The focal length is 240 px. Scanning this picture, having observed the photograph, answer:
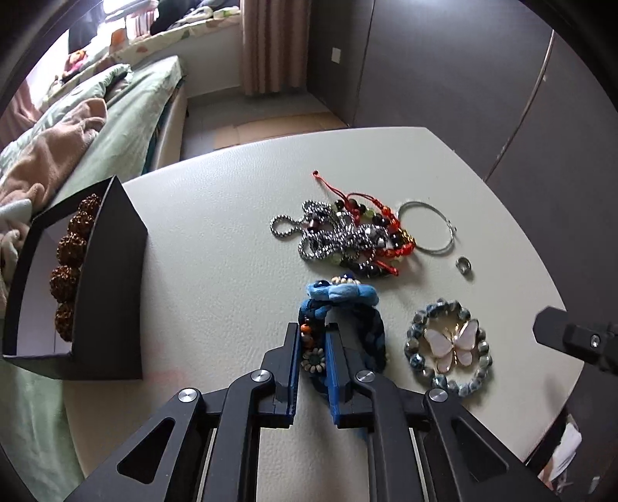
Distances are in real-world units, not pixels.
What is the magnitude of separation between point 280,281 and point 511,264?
201 millimetres

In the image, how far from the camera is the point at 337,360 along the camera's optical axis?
85mm

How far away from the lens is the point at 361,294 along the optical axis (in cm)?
11.2

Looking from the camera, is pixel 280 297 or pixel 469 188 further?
pixel 469 188

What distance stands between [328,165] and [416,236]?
100 millimetres

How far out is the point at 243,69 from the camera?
1.013 metres

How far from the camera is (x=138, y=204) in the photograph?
6.73 inches

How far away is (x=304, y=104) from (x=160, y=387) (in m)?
1.566

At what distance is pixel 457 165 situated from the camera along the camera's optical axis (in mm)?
221

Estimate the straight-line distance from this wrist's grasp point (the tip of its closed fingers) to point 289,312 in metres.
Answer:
0.016

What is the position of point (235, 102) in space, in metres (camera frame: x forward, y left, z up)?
(1.231, 0.500, 1.098)

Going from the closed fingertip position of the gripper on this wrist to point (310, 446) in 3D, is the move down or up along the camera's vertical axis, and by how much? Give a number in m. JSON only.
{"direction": "down", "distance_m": 0.056}

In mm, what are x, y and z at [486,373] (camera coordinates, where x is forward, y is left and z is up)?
(111, -113, -68)

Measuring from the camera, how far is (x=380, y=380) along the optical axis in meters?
0.074

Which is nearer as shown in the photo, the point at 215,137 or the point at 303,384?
the point at 303,384

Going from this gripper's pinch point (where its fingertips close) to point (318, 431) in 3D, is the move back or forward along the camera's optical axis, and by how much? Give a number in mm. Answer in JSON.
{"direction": "back", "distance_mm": 29}

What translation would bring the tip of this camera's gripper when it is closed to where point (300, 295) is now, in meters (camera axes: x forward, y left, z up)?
(0.009, 0.006, 0.019)

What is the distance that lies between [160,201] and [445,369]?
251mm

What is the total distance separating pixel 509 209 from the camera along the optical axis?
441mm

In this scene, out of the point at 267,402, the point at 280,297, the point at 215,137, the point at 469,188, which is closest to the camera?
the point at 267,402

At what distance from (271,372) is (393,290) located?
0.097 meters

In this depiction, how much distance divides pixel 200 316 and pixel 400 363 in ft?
0.393

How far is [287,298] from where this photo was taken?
139 millimetres

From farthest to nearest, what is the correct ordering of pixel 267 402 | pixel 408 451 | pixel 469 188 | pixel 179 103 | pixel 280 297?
pixel 179 103 > pixel 469 188 > pixel 280 297 > pixel 267 402 > pixel 408 451

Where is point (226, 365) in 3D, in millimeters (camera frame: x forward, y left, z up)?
(116, 46, -53)

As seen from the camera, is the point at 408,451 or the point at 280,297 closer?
the point at 408,451

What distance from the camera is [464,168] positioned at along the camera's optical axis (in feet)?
0.724
